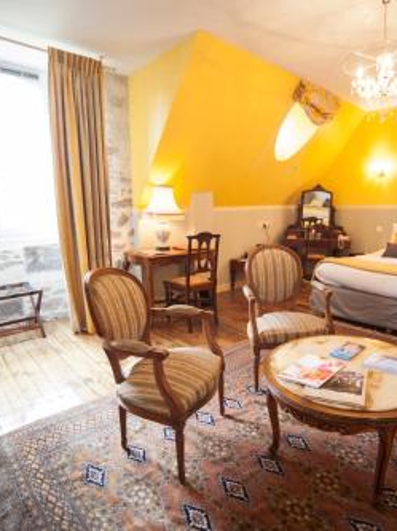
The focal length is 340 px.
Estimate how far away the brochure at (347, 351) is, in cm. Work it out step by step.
Edges: (334, 358), (361, 344)
True span ~ 16.8 cm
Span in pixels = sqrt((361 - 334)**2 + (358 - 344)**2) = 30 px
Distance = focal length * true span / span in pixels = 340 * 16.8 / 30 = 190.4 cm
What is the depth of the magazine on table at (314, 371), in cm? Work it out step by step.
Edges: (278, 376), (343, 365)
True span ~ 32.0 cm
Span in pixels = sqrt((343 - 278)**2 + (376 - 365)**2) = 66 px
Distance = focal length * true span / span in pixels = 340 * 32.0 / 66 = 164.8 cm
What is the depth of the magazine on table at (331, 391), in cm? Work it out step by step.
Edges: (302, 388), (366, 396)
True span ~ 27.7 cm
Span in pixels = sqrt((366 - 302)**2 + (396 - 388)**2) = 64 px
Distance = focal length * true span / span in pixels = 340 * 27.7 / 64 = 147.2 cm
